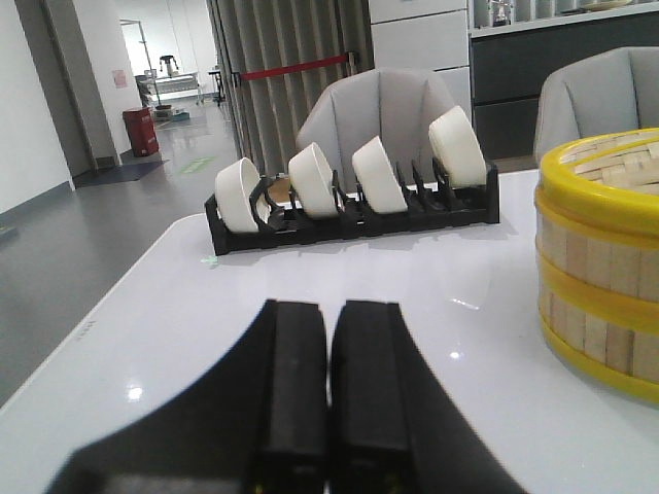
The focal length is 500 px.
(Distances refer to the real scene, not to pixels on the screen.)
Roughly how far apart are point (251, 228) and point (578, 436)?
49.1cm

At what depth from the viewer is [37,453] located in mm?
390

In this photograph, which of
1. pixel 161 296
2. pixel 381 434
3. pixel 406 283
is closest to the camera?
pixel 381 434

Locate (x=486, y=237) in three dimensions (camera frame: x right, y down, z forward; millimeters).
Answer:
(202, 17, 654)

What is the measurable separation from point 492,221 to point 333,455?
25.73 inches

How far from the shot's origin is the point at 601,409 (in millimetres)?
350

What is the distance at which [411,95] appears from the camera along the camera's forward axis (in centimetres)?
152.2

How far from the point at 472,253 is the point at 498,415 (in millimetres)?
279

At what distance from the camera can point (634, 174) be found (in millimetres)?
346

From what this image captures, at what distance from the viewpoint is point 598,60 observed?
3.483 ft

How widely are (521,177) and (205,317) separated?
1.938ft

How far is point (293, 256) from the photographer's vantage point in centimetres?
68.3

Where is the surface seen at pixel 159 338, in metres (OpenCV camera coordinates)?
(-0.179, 0.119, 0.530)

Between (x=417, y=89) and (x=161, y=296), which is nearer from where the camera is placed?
(x=161, y=296)

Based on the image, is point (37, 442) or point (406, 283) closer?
point (37, 442)

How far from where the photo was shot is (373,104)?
1581 mm

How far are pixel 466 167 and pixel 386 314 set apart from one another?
0.60 meters

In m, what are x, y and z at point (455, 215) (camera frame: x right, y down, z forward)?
(0.172, -0.012, 0.691)

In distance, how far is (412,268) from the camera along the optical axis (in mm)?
601

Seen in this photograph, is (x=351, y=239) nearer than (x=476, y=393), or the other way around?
(x=476, y=393)

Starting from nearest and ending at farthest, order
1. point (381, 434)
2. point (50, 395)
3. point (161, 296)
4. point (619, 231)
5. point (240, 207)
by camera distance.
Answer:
point (381, 434) → point (619, 231) → point (50, 395) → point (161, 296) → point (240, 207)

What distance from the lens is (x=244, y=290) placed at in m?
0.61

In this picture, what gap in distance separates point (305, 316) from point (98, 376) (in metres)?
0.45
